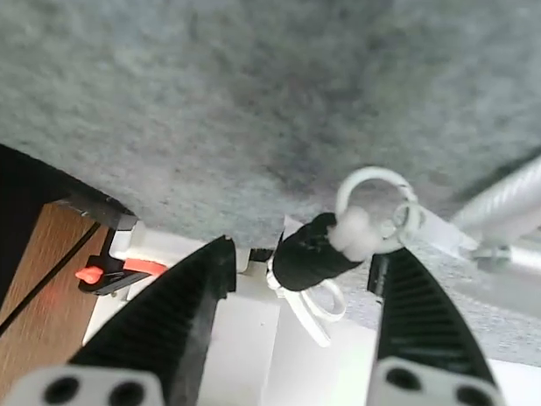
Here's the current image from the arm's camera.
Q1. Pick the farther one: the spot at pixel <514, 174> or the spot at pixel <189, 179>.
A1. Looks like the spot at pixel <189, 179>.

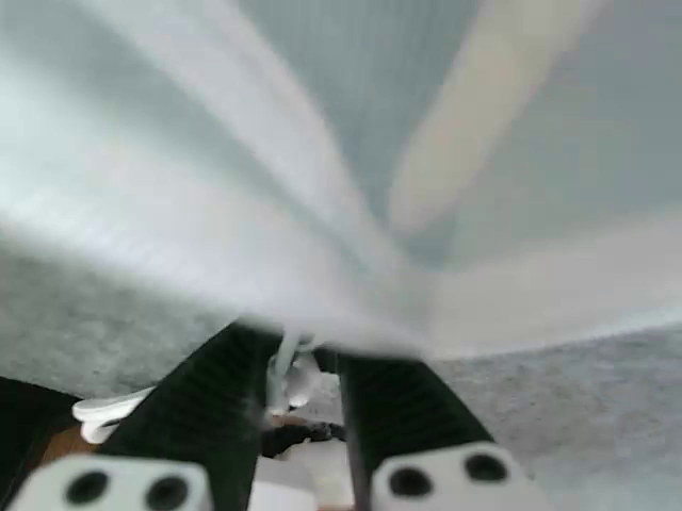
Q2. Pick the farther one: the spot at pixel <570, 219> or the spot at pixel <21, 463>.
A2. Looks like the spot at pixel <21, 463>.

